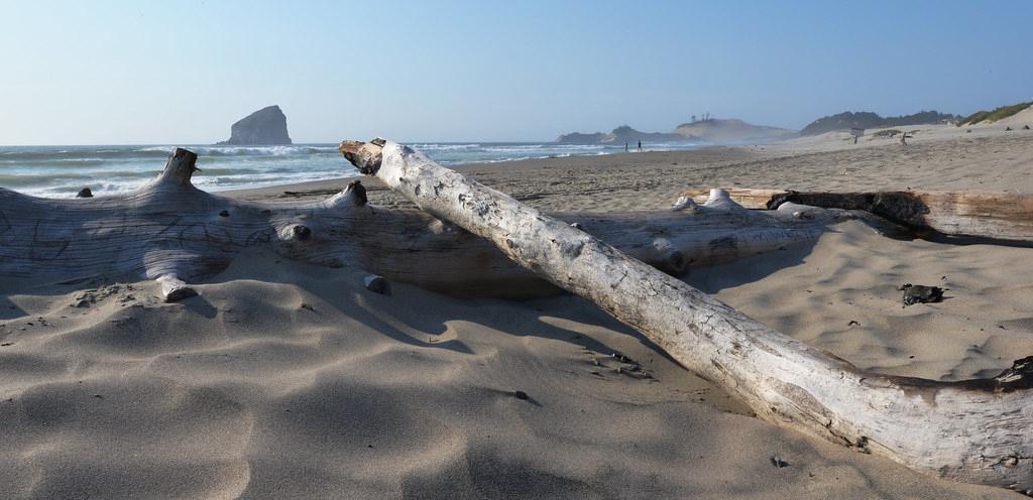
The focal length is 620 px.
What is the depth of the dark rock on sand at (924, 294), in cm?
338.9
